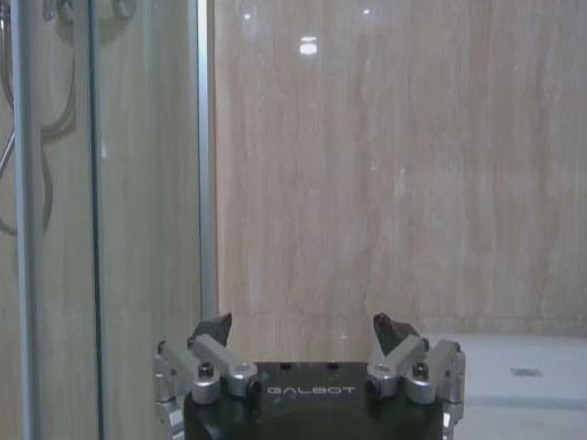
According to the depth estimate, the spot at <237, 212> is 754 millimeters from the camera.
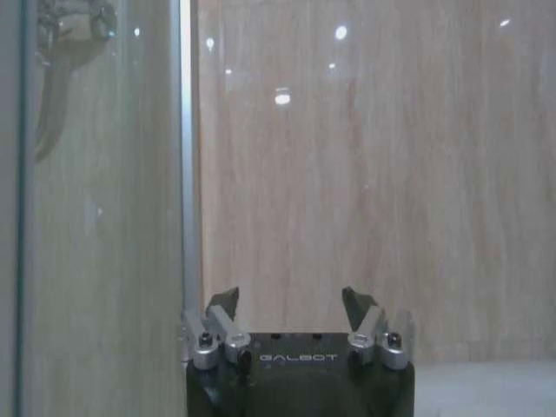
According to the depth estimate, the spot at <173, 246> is 568 millimeters from the camera.
